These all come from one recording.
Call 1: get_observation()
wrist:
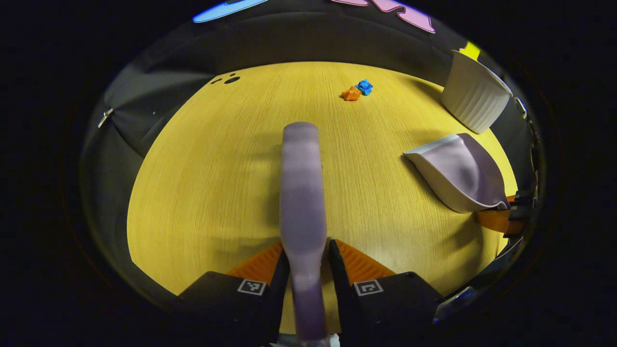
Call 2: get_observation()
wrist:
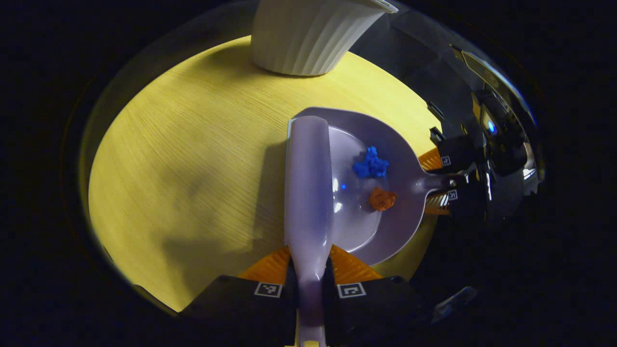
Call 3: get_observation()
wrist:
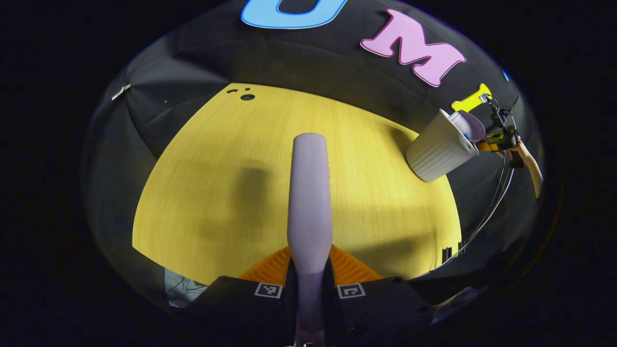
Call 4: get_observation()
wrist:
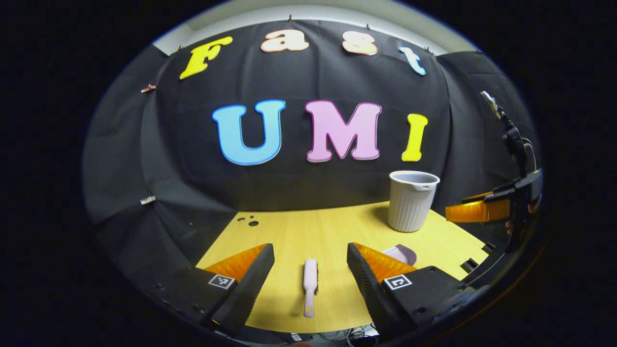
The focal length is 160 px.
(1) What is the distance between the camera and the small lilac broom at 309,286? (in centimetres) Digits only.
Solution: 28.5
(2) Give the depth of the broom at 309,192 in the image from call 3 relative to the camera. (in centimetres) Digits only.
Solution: 12.0
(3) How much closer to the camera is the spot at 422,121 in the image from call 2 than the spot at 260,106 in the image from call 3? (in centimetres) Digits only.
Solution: 22.1
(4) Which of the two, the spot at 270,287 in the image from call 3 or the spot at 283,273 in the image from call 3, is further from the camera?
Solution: spot at 283,273 in the image from call 3
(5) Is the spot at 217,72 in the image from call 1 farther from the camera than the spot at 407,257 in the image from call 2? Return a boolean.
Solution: true
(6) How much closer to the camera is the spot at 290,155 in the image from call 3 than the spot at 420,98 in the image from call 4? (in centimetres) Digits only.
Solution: 22.9
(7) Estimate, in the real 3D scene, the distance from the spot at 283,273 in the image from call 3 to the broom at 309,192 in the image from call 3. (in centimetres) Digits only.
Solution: 7.4
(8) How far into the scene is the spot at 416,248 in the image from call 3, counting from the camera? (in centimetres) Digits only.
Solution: 30.7
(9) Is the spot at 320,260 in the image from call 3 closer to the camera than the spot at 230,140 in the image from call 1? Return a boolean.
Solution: true
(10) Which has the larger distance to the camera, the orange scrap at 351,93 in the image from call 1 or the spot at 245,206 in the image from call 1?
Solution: orange scrap at 351,93 in the image from call 1
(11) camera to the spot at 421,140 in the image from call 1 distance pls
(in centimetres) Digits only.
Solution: 20.6
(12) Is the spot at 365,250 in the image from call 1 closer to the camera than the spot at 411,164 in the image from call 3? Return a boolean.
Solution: true
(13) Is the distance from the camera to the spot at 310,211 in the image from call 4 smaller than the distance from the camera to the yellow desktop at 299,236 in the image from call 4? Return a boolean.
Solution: false
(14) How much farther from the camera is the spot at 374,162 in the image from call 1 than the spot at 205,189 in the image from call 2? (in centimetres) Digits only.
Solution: 4.2
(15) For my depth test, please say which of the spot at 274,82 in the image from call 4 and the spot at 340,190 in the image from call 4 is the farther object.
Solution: spot at 340,190 in the image from call 4
